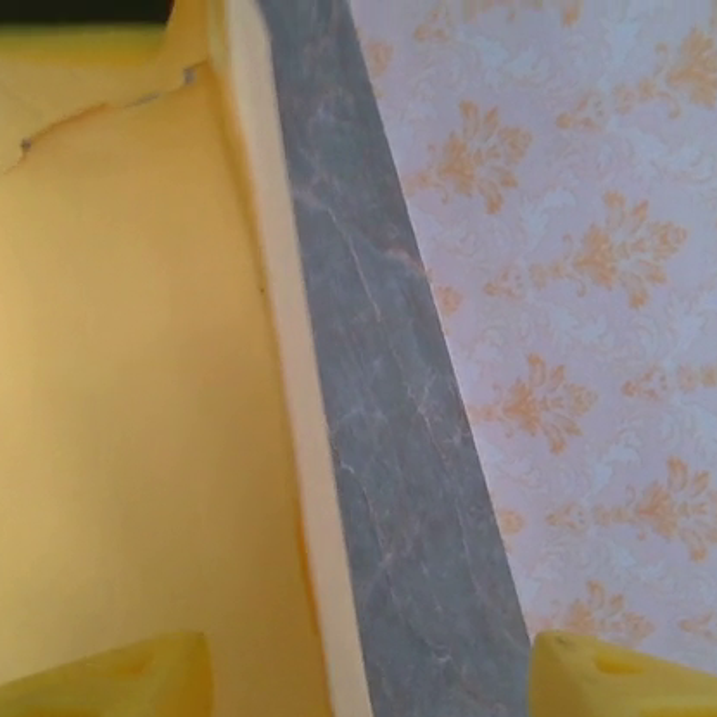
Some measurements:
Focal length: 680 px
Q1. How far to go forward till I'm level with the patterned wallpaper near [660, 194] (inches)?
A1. 10.6 inches

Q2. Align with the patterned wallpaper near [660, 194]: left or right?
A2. right

